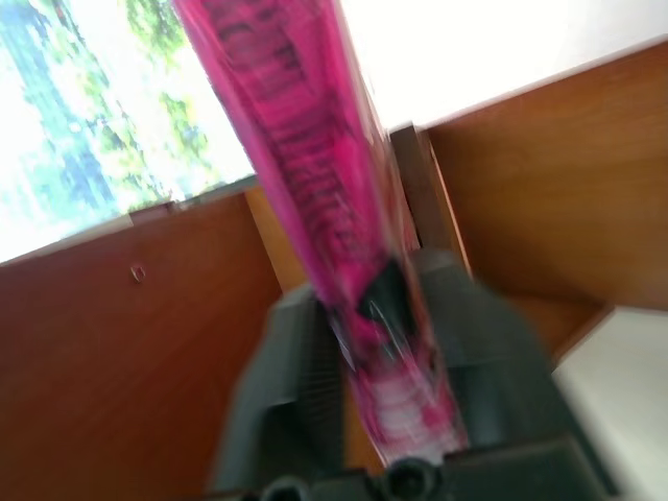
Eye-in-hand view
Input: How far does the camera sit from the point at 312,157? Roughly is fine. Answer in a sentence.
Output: It's about 64 millimetres away.
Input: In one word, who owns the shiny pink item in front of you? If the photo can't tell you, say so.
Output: Unknown
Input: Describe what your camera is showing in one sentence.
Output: A blurry, shiny pink item with dark markings is held up close between dark gripper fingers, with brown wooden panels, a white surface and a bright window behind it.
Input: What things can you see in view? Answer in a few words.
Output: Pink shiny item, dark gripper, wooden panels, bright window
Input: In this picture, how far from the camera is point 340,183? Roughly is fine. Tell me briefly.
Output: 65 millimetres, roughly.
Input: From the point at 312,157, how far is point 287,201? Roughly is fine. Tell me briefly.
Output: Around 8 millimetres.
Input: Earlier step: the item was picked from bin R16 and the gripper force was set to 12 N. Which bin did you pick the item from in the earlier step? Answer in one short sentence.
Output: I picked it from bin R16.
